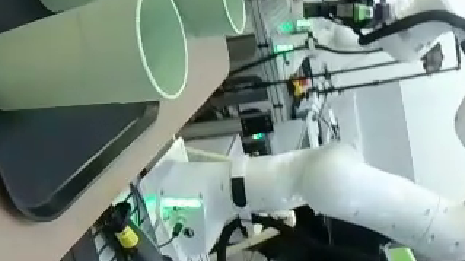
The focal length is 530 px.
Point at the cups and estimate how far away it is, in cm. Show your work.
Position in the image: (83, 61)
Edges: (66, 10), (98, 104)
Size in the image = √((98 - 66)² + (104 - 10)²) = 99 px
Real size ≈ 7.2 cm
Distance = focal length × real size / size in the image = 530 × 7.2 / 99 = 38.5 cm
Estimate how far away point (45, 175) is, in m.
0.447
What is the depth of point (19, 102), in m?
0.390
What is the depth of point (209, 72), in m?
0.948
